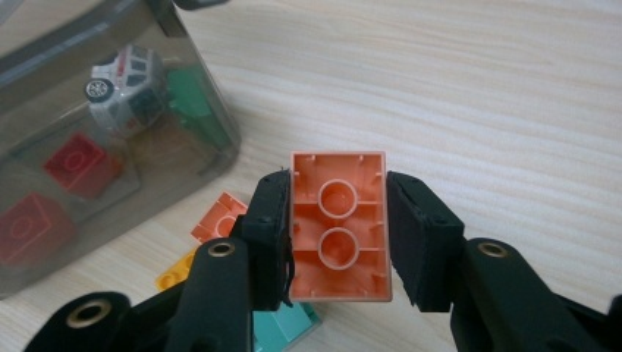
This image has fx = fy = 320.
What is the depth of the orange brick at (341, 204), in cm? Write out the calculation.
Actual size ~ 4.4 cm
Edges: (341, 153), (341, 299)
Size in pixels = 299 - 153 = 146 px
Distance from the camera = focal length * actual size / size in pixels = 320 * 4.4 / 146 = 9.6 cm
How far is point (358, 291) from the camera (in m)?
0.09
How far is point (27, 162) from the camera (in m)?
0.12
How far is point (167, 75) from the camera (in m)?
0.13
